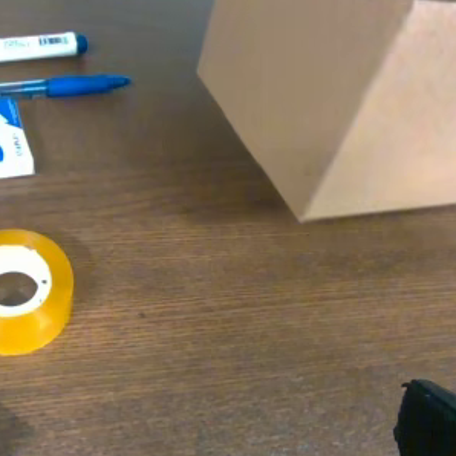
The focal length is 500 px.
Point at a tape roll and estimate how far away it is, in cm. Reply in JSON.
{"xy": [11, 329], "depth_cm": 20.7}
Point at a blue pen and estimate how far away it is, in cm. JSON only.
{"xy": [65, 86], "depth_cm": 31.9}
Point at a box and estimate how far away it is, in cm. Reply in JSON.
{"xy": [0, 153], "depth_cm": 26.7}
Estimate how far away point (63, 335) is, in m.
0.227
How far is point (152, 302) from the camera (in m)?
0.245
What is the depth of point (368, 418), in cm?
22.7
